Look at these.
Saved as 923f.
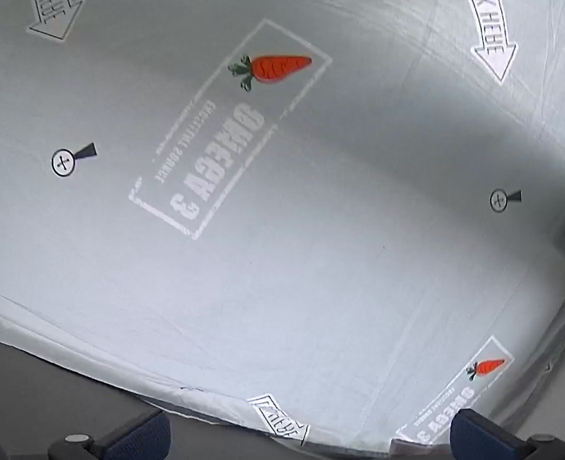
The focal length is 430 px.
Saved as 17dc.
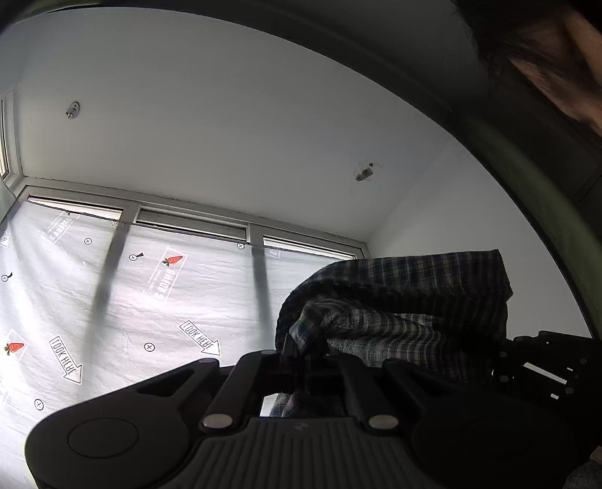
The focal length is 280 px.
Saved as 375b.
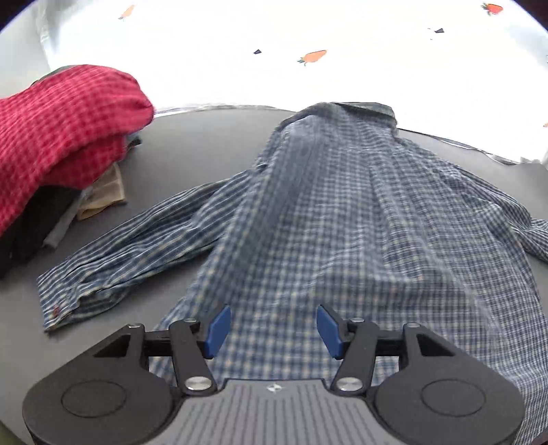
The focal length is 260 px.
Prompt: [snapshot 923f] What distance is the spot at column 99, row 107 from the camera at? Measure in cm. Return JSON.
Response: {"answer_cm": 39.5}

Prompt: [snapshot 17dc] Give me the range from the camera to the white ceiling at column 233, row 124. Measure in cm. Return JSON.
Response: {"answer_cm": 82.2}

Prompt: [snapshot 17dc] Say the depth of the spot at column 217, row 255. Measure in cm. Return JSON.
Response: {"answer_cm": 97.8}

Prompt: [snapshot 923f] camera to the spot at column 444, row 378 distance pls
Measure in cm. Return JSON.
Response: {"answer_cm": 57.3}

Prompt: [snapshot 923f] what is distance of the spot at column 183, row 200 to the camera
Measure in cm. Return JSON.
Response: {"answer_cm": 42.5}

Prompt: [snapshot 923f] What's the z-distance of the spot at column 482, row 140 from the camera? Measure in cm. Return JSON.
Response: {"answer_cm": 45.5}

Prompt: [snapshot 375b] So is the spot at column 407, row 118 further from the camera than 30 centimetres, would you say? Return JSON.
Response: {"answer": true}

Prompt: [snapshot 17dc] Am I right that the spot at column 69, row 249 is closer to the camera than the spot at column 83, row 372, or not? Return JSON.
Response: {"answer": false}

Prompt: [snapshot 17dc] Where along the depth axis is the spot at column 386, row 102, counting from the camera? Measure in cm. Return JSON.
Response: {"answer_cm": 81.4}

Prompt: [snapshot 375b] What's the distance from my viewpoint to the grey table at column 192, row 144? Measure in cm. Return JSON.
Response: {"answer_cm": 48.1}

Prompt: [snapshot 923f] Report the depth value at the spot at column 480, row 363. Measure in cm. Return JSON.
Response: {"answer_cm": 57.9}

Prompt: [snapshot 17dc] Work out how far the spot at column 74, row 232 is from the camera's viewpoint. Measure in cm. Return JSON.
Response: {"answer_cm": 73.8}

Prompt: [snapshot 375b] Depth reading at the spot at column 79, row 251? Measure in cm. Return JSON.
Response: {"answer_cm": 27.7}

